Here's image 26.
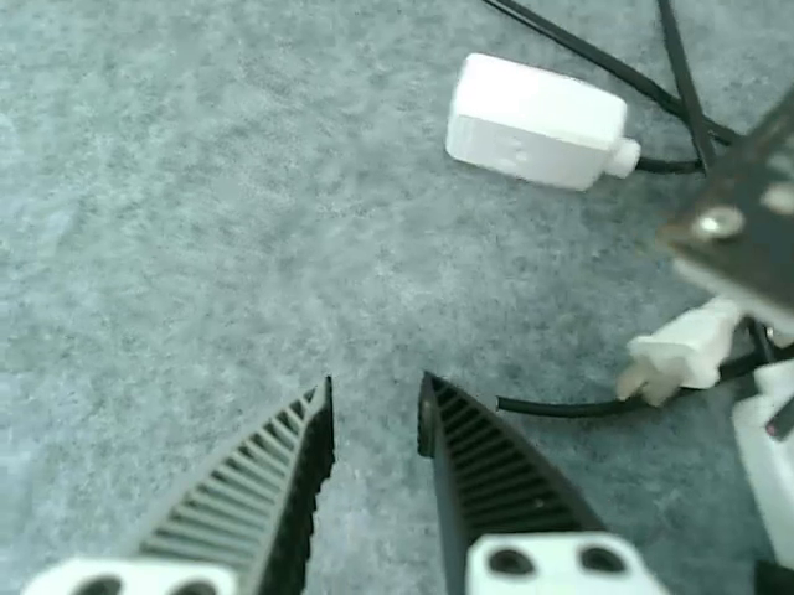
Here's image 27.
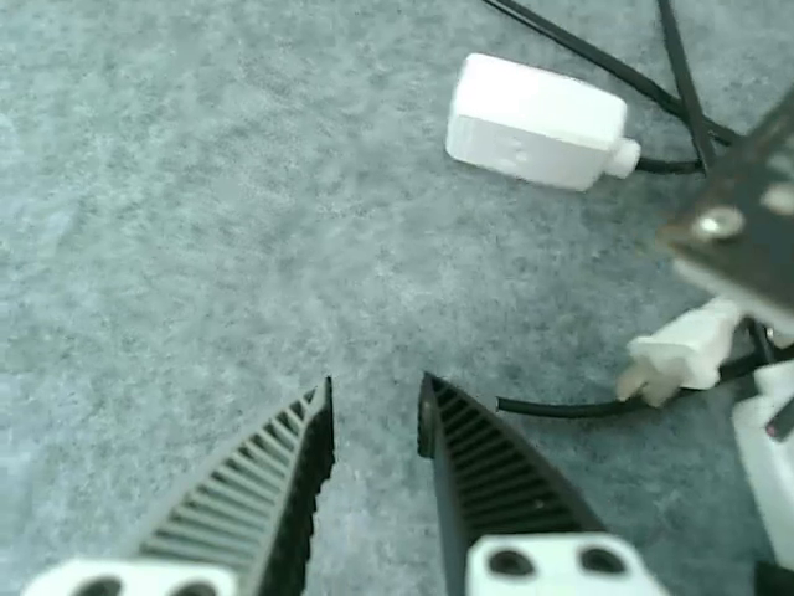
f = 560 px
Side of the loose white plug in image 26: right.
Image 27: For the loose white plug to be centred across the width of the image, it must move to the left.
